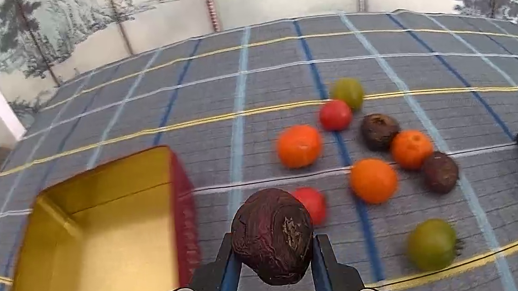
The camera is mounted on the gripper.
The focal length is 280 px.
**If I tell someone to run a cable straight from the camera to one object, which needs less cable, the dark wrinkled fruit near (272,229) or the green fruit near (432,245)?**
The dark wrinkled fruit

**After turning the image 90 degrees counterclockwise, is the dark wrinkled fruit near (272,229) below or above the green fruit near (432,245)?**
Below

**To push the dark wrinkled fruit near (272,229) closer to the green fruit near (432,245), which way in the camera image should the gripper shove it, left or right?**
Right

